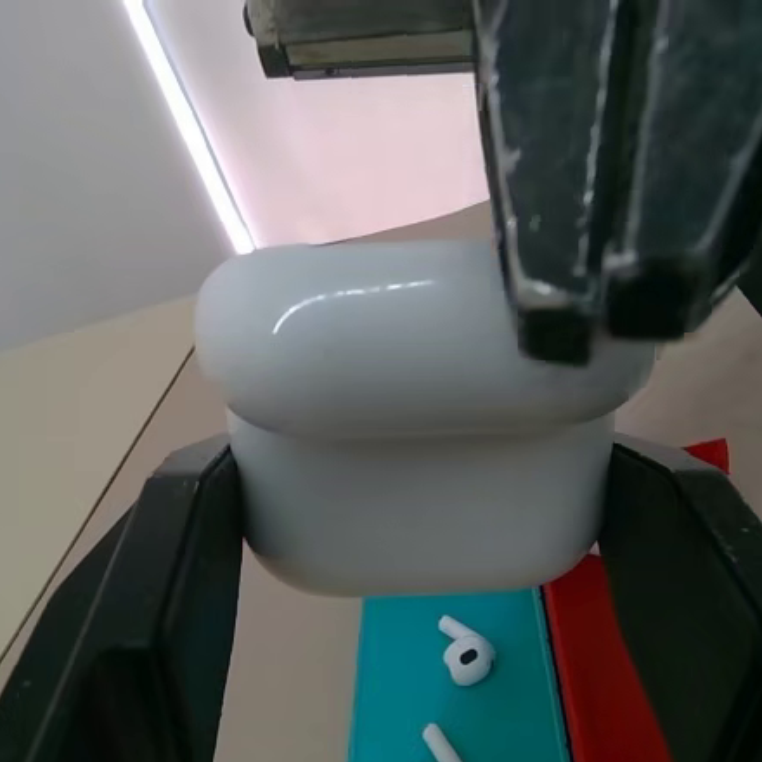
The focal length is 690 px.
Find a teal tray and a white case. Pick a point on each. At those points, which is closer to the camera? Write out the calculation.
Teal tray: pixel (508, 736), depth ≈ 20.2 cm
White case: pixel (413, 435), depth ≈ 7.6 cm
Depths: 7.6 < 20.2
Closer to the camera: white case
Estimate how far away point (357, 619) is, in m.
0.26
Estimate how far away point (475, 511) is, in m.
0.09
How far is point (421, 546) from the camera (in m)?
0.09
